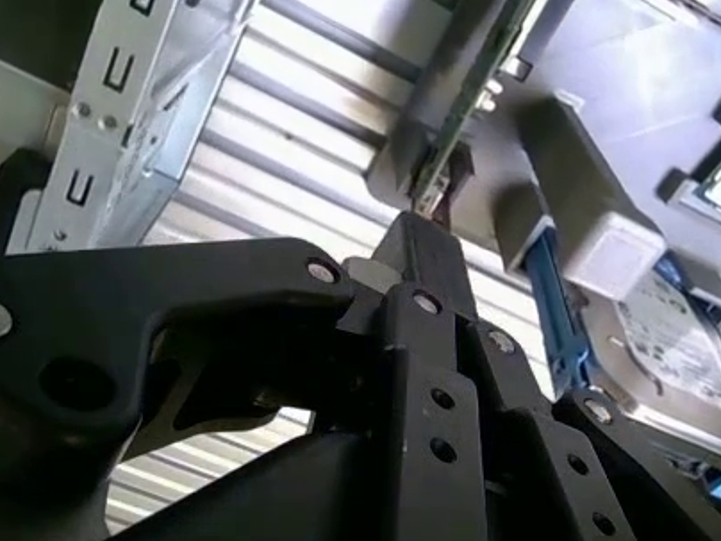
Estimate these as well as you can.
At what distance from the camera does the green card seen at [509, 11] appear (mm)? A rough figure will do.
279
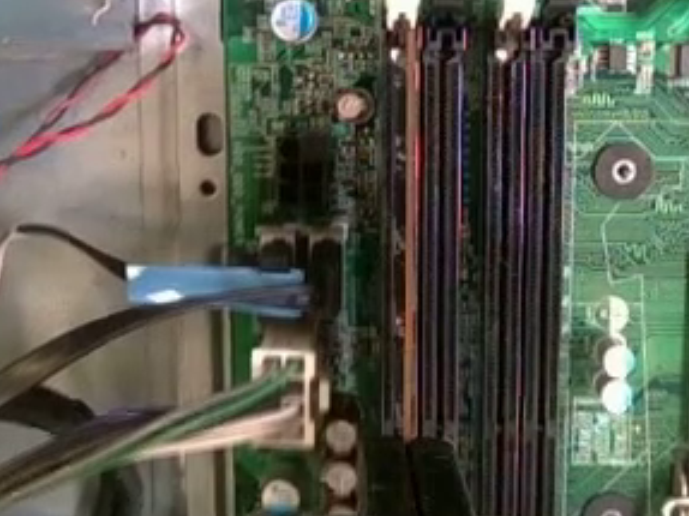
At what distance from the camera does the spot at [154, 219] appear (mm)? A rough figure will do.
208
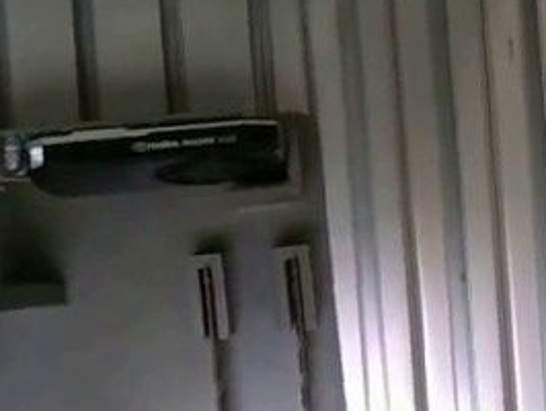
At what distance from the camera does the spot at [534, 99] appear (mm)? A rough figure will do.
362
